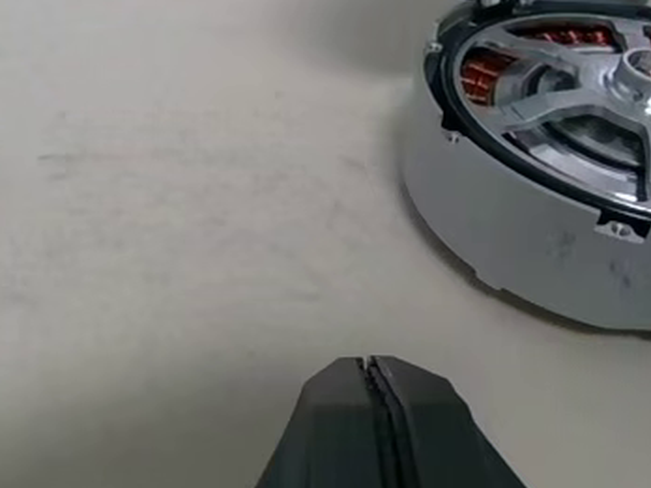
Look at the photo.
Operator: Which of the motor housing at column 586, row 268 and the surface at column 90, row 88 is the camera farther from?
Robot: surface at column 90, row 88
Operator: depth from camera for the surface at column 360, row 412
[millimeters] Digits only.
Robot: 77
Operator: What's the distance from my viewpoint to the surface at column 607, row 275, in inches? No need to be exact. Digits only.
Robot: 5
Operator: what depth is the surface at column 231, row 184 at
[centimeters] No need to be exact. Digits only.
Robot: 17
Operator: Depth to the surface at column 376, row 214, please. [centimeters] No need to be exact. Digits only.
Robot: 16
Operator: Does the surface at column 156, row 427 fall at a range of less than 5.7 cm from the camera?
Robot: nope
